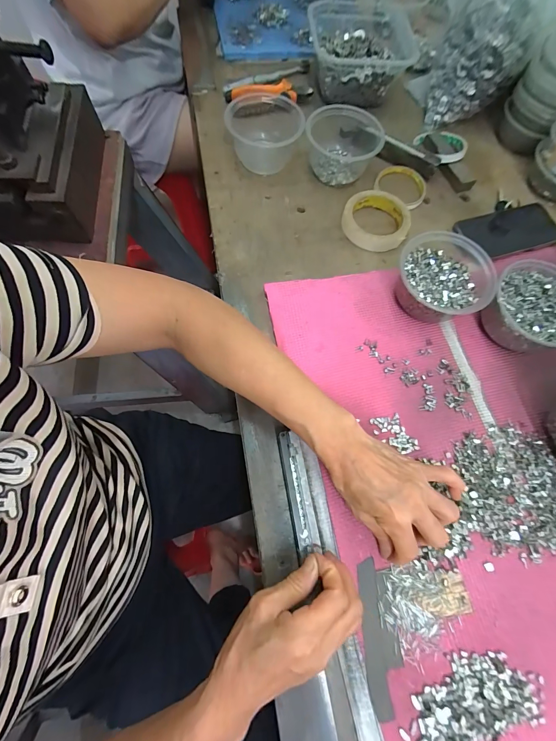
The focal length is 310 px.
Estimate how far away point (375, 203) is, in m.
0.460
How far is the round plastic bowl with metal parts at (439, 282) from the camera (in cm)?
40.4
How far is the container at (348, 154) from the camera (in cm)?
48.9
